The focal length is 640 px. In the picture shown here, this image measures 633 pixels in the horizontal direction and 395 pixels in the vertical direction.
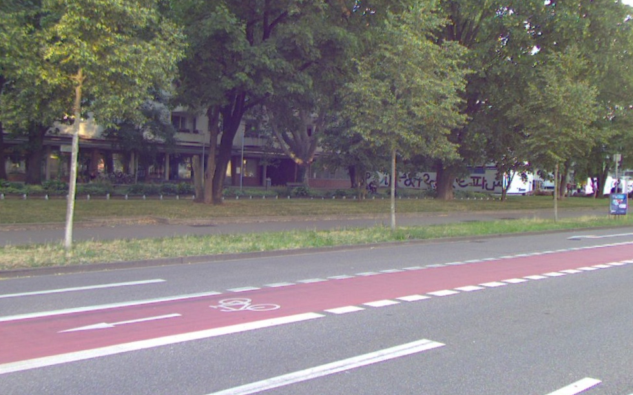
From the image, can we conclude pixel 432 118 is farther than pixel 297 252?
Yes

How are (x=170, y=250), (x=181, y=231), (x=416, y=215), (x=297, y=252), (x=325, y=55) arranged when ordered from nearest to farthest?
(x=170, y=250)
(x=297, y=252)
(x=181, y=231)
(x=325, y=55)
(x=416, y=215)

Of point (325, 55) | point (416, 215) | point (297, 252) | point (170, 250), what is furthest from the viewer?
point (416, 215)

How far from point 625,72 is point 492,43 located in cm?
2099

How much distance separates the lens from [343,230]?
18810 millimetres

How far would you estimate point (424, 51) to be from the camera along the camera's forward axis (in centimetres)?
1921

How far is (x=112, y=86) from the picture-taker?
36.9ft

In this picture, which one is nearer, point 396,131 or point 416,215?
point 396,131

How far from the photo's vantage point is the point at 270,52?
17165 millimetres

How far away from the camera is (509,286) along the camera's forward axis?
9.93 metres

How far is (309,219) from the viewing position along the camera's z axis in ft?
71.8

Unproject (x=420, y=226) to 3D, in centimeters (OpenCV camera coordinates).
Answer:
(338, 91, 2165)

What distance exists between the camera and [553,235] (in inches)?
814

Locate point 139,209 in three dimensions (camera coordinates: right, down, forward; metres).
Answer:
(-5.56, 0.36, 19.68)

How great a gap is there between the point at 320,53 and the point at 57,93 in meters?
7.90

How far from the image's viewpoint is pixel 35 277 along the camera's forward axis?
979 cm

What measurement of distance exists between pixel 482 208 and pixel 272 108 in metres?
11.8

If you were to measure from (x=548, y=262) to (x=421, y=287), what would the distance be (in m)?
4.65

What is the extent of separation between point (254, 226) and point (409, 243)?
14.8ft

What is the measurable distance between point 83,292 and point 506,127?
88.0 feet

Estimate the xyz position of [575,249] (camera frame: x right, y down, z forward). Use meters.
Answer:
(6.21, 1.20, 16.30)

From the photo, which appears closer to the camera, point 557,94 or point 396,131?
point 396,131

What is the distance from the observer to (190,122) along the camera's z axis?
63224 mm
